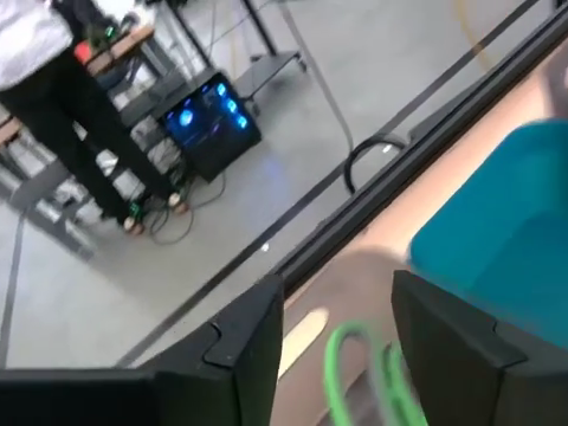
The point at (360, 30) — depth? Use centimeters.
Approximately 291.1 cm.
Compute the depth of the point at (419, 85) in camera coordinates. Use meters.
2.024 m.
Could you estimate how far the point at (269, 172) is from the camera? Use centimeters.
It's roughly 213.5 cm from the lens.
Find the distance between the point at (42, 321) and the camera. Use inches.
Around 86.7 in.
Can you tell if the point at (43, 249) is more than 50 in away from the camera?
yes
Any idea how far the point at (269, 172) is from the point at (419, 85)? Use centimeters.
Estimated: 93.2 cm.
